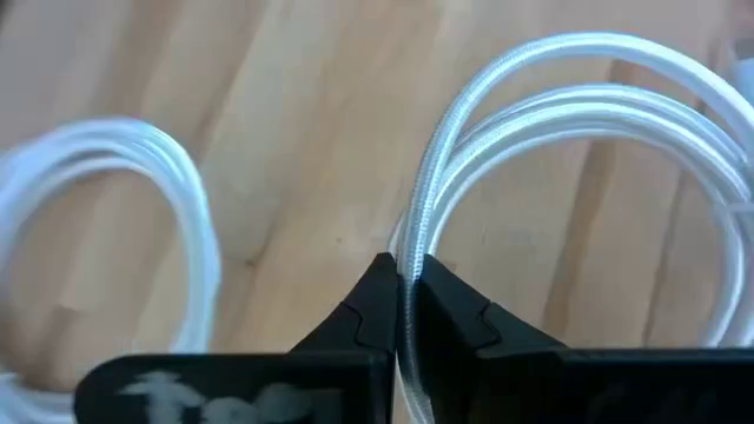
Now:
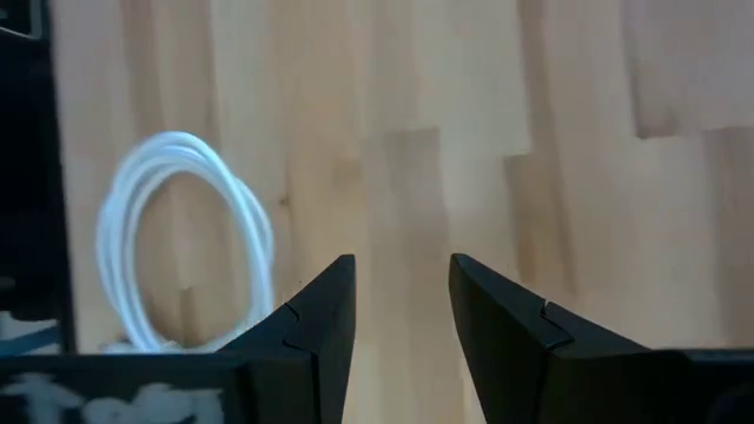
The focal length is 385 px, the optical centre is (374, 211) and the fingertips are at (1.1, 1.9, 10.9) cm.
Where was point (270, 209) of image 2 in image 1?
[229, 264]
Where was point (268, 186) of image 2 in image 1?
[240, 240]
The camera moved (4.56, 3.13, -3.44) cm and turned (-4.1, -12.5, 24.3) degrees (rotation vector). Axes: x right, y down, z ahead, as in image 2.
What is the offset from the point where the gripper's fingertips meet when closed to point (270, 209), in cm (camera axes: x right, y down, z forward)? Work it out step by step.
Match in image 1: (229, 264)
Lens distortion: small
Without the rotation = (229, 264) rotated by (4.1, 12.5, -24.3) degrees = (344, 270)
Disparity in x = 344 − 270 = 74 px
Pixels from centre = 344 − 374 = -30 px
Depth = (focal length × move right − pixels from centre × move ahead) / disparity = (385 × 4.56 − (-30) × (-3.44)) / 74 = (1755.6 − 103.2) / 74 = 1652.4 / 74 = 22.3 cm
Right of the camera = (x − centre x) × depth / focal length = (270 − 374) × 22.3 / 385 = -6.0 cm
Down from the camera = (y − centre y) × depth / focal length = (209 − 211) × 22.3 / 385 = -0.1 cm
Offset = (right, down, depth) − fingertips = (-6.0, -0.1, 22.3) − (1.1, 1.9, 10.9) = (-7.1, -2.0, 11.4) cm
Between the fingers? no
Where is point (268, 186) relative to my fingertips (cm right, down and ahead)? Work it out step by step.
Match in image 1: (240, 240)
Lens distortion: small
Without the rotation = (240, 240) rotated by (4.1, 12.5, -24.3) degrees = (344, 245)
Disparity in x = 344 − 268 = 76 px
Pixels from centre = 344 − 374 = -30 px
Depth = (focal length × move right − pixels from centre × move ahead) / disparity = (385 × 4.56 − (-30) × (-3.44)) / 76 = (1755.6 − 103.2) / 76 = 1652.4 / 76 = 21.7 cm
Right of the camera = (x − centre x) × depth / focal length = (268 − 374) × 21.7 / 385 = -6.0 cm
Down from the camera = (y − centre y) × depth / focal length = (186 − 211) × 21.7 / 385 = -1.4 cm
Offset = (right, down, depth) − fingertips = (-6.0, -1.4, 21.7) − (1.1, 1.9, 10.9) = (-7.1, -3.3, 10.8) cm
Between the fingers? no
